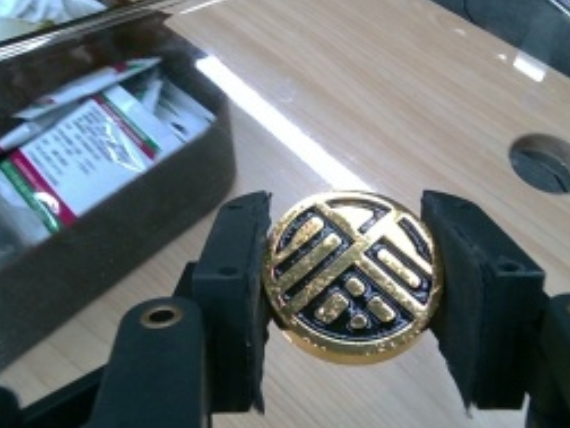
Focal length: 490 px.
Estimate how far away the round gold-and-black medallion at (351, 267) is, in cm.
8.9
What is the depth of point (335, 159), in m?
0.311
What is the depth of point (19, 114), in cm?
27.0
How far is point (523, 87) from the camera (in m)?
0.355
